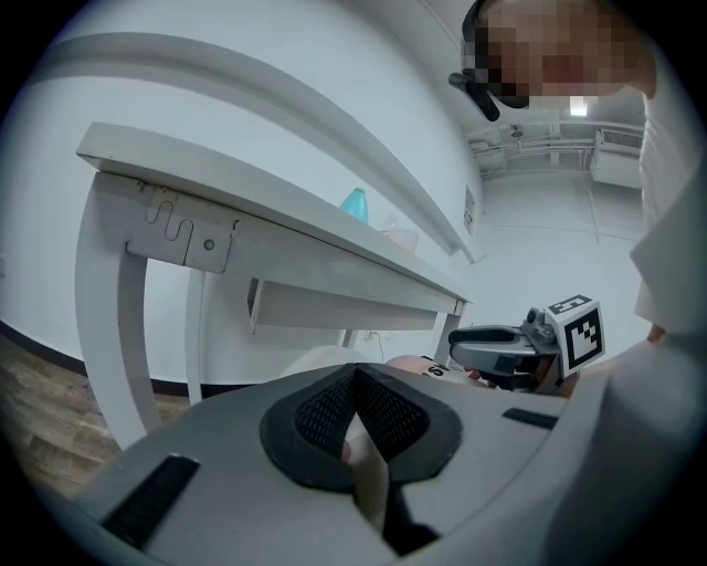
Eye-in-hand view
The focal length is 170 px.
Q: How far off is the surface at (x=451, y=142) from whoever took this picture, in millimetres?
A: 1321 mm.
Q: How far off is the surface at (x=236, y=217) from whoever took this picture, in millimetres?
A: 107 mm.
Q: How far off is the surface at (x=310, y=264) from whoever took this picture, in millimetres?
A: 154 mm.
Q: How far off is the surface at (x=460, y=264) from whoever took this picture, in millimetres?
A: 1955 mm.
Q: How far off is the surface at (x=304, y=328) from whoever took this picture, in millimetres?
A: 827 mm.
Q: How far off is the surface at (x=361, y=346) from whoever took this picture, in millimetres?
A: 1109 mm.
